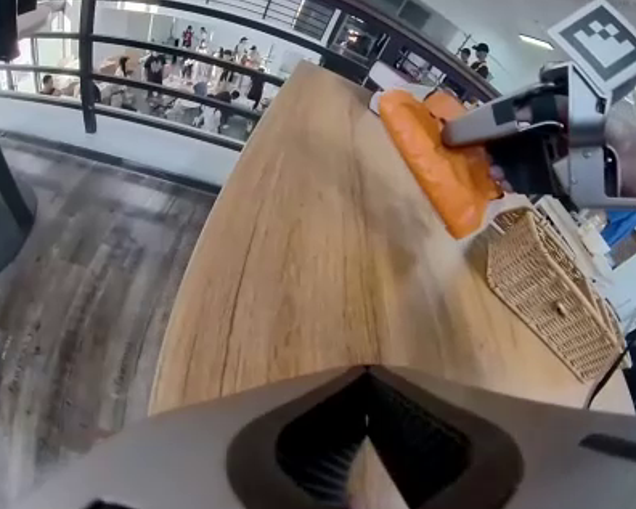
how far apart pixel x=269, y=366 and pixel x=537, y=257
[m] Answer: Best guess: 0.30 m.
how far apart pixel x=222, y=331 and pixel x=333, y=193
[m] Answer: Best guess: 0.18 m.
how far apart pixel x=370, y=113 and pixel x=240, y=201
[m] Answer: Best guess: 0.43 m.
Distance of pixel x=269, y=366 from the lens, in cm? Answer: The camera is 14 cm from pixel x=269, y=366.
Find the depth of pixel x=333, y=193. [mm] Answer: Depth: 261 mm.
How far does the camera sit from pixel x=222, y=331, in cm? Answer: The camera is 14 cm from pixel x=222, y=331.
